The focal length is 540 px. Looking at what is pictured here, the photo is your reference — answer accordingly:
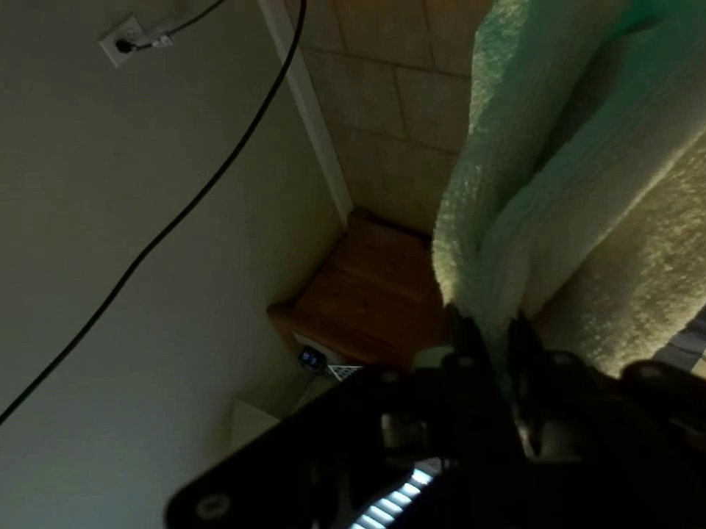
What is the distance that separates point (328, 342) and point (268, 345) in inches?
12.22

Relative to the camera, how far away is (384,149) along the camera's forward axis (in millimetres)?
2127

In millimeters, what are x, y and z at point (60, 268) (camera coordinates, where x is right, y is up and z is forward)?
(-810, -12, 1562)

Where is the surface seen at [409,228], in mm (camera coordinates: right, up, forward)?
(267, 166, 2496)

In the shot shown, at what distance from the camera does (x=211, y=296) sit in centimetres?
204.9

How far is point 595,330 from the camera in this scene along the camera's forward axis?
0.539 ft

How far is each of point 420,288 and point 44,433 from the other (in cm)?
141.6

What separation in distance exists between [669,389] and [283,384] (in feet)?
8.432

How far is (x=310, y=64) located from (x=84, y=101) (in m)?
0.806

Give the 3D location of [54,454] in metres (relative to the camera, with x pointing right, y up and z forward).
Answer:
(-0.916, -0.587, 1.729)

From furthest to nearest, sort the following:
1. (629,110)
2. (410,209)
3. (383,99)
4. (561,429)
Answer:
(410,209)
(383,99)
(629,110)
(561,429)

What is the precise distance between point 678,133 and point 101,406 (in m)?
1.967

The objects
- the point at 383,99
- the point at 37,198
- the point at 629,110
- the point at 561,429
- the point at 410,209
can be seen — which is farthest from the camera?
the point at 410,209

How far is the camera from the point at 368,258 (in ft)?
8.100

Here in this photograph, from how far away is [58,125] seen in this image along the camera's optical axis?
56.36 inches

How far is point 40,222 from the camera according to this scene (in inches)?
58.04

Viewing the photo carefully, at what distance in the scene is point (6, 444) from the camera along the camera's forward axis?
5.245 ft

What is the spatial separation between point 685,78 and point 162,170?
173.7 centimetres

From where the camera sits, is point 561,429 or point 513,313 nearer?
point 561,429

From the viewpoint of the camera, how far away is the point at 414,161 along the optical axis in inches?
81.72

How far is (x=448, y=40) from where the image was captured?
1.541 metres

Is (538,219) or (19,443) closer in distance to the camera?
(538,219)
